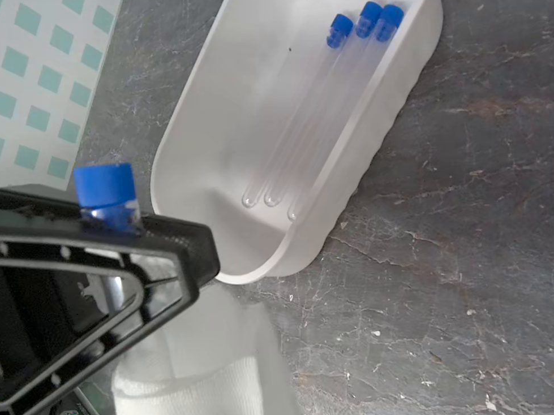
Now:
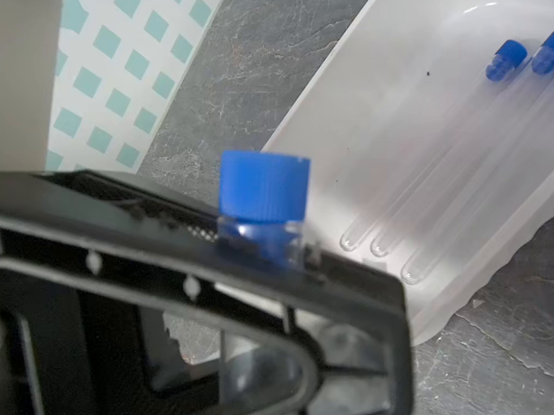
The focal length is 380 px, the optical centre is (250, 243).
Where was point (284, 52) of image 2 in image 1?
[179, 48]
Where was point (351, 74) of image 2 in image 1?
[225, 60]
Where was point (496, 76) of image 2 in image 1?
[334, 44]
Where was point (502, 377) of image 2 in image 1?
[365, 275]
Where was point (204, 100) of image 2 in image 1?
[118, 102]
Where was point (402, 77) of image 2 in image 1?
[269, 55]
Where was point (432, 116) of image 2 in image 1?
[297, 84]
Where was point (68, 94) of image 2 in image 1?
out of view
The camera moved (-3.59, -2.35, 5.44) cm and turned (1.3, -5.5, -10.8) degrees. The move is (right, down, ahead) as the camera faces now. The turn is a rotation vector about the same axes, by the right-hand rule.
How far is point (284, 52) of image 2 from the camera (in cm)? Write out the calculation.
Match in image 1: (179, 48)
Lens distortion: small, but non-square pixels can throw off triangulation
Estimated depth ≈ 40.9 cm
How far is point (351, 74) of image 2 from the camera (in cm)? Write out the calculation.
Match in image 1: (225, 60)
Lens distortion: small, but non-square pixels can throw off triangulation
Estimated depth ≈ 27.4 cm
